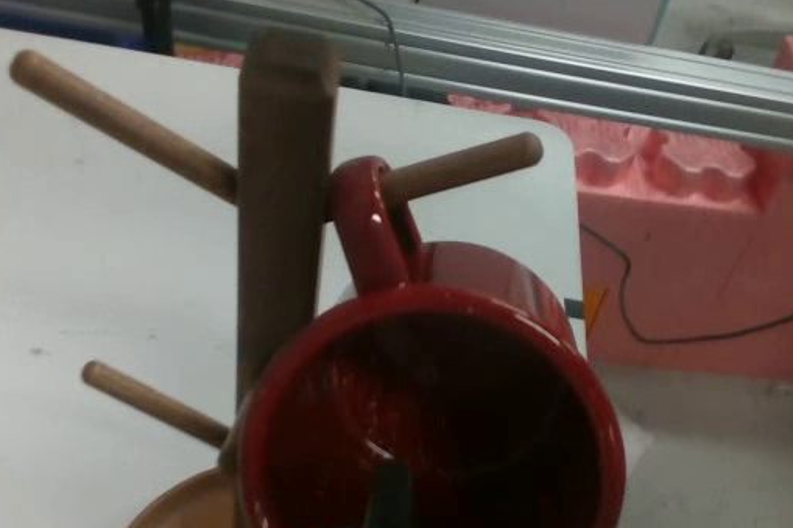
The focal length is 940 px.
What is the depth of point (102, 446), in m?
0.508
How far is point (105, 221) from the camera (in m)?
0.621
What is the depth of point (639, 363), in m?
1.400
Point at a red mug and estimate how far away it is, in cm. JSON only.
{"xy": [449, 371], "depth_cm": 30.7}
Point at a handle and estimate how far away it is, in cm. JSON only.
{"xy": [380, 237], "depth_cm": 24.1}
